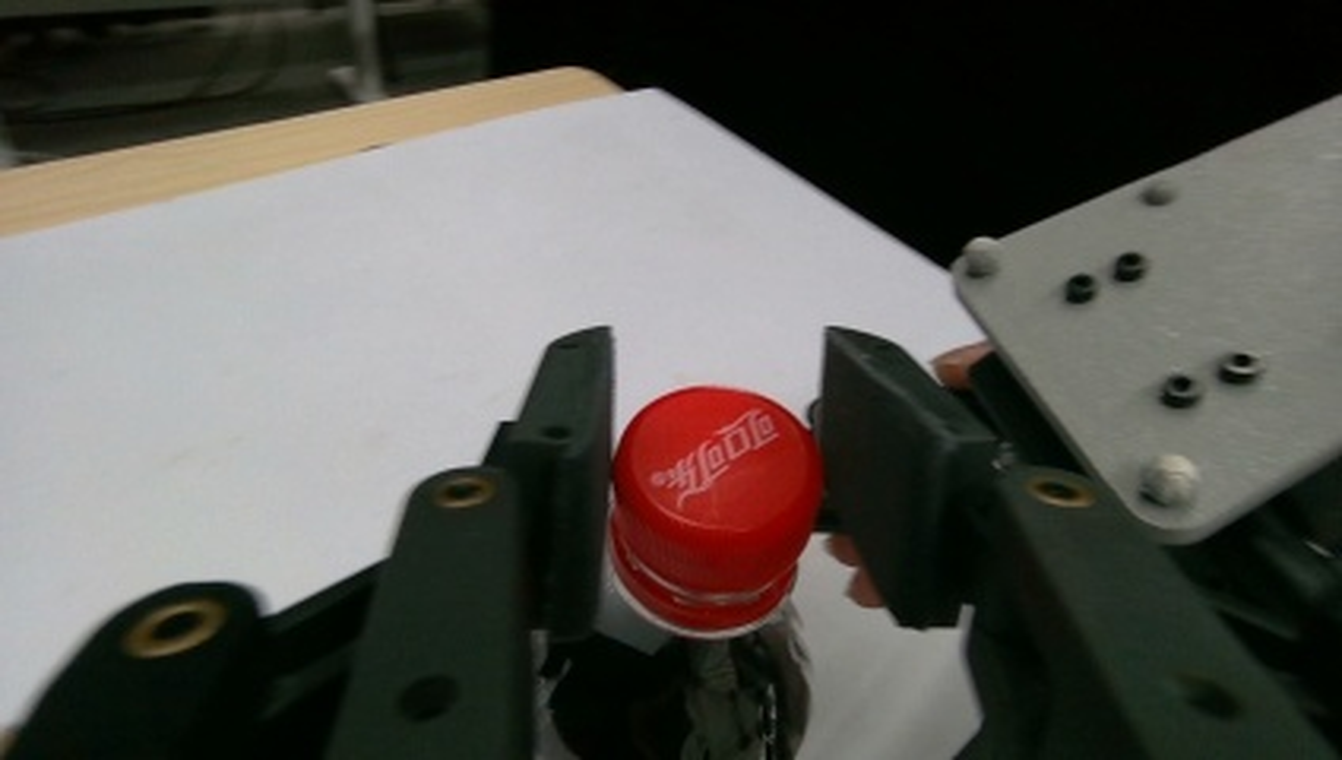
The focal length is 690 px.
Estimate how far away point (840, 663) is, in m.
0.282
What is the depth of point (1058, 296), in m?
0.111
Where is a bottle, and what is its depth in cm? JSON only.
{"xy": [682, 688], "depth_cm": 13.1}
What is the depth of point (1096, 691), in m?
0.051
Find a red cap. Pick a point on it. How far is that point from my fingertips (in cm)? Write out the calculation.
Where the fingertips would meet: pixel (729, 426), depth ≈ 11.4 cm
Red cap: pixel (720, 454), depth ≈ 11.0 cm
Forward = object depth − fingertip depth = 11.0 − 11.4 = -0.4 cm
Right of the fingertips ≈ -0.2 cm
Down from the fingertips ≈ 0.4 cm
Distance = √(forward² + right² + down²) = √((-0.4)² + (-0.2)² + 0.4²) = 0.6 cm
